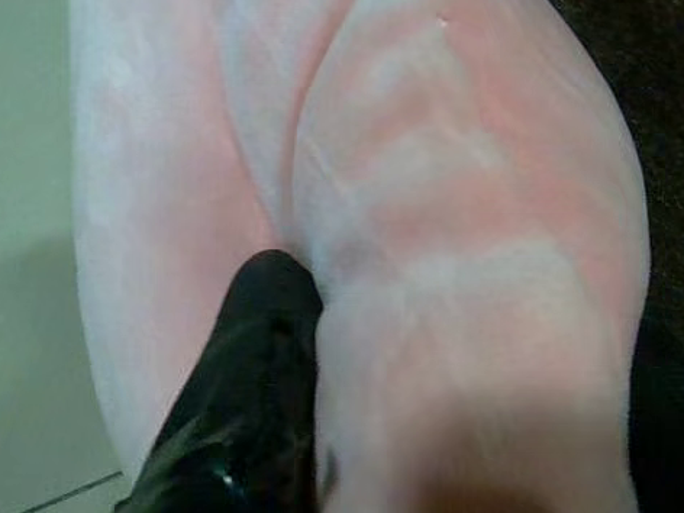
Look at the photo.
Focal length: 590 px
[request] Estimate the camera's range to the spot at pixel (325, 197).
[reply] The spot at pixel (325, 197) sits about 75 millimeters away.
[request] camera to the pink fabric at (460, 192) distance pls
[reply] About 62 millimeters.
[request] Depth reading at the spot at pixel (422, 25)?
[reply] 72 millimeters from the camera.
